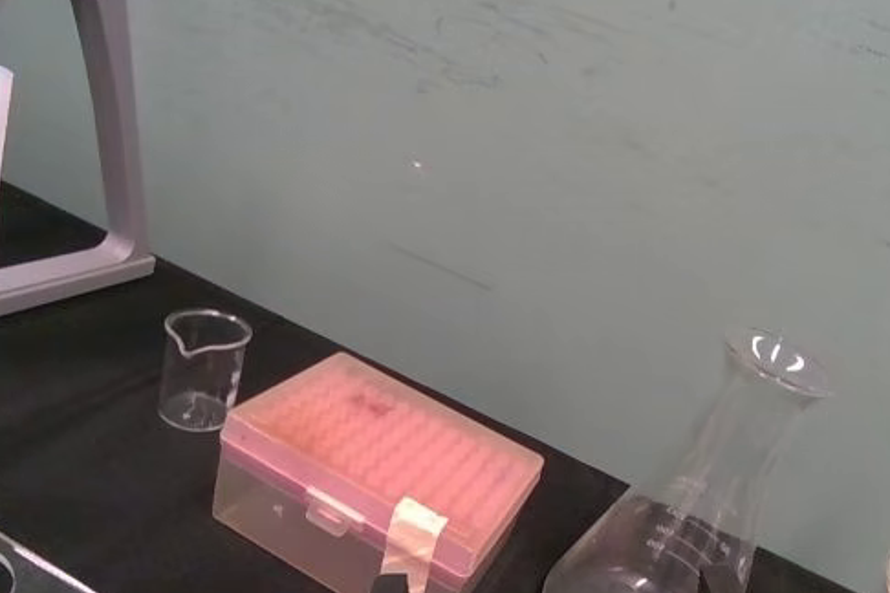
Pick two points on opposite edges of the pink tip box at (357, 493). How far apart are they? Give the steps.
Actual size ≈ 9.3 cm
Opposite edges: (311, 578), (415, 390)
Size in the image = √((415 - 311)² + (578 - 390)²) = 215 px
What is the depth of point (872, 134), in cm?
56.1
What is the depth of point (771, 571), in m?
0.41
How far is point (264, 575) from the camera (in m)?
0.29
